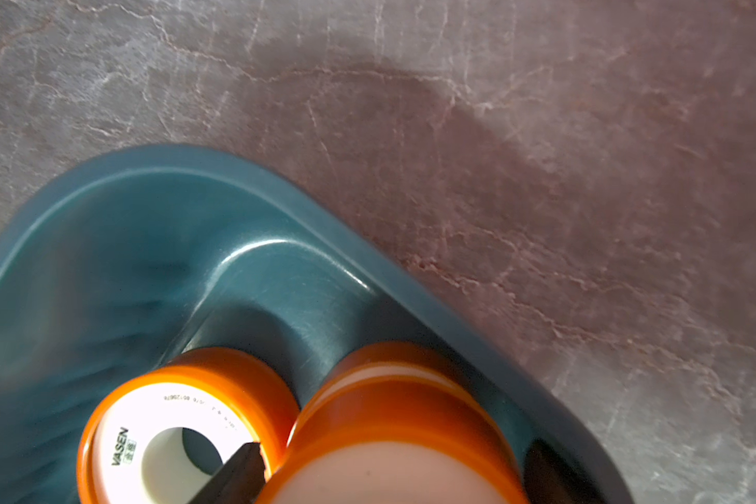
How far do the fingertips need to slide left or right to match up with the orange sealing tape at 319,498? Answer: Left by 0.6 inches
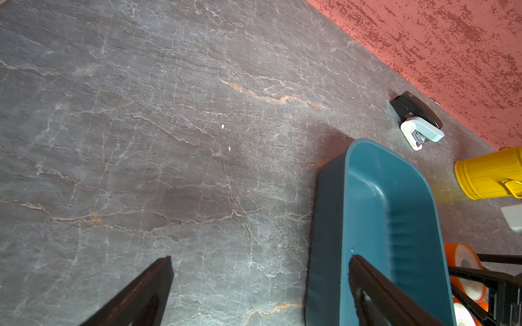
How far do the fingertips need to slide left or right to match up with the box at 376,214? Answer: Right by 7.2 inches
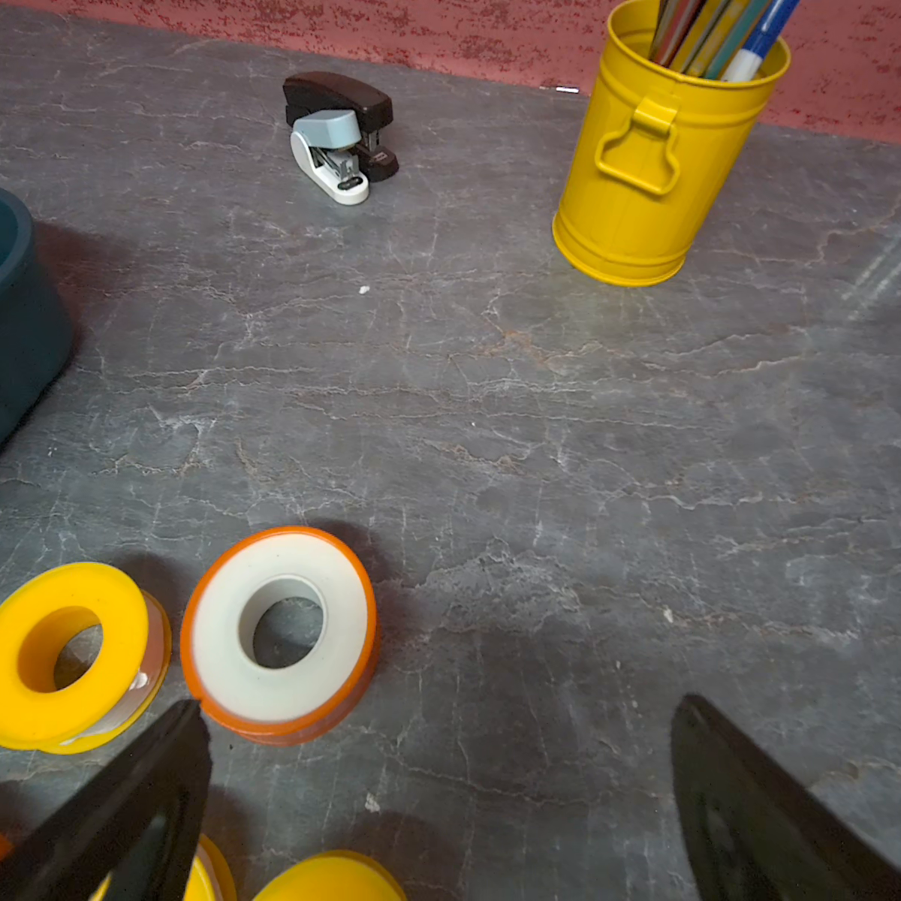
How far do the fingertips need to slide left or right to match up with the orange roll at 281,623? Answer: Left by 2.5 inches
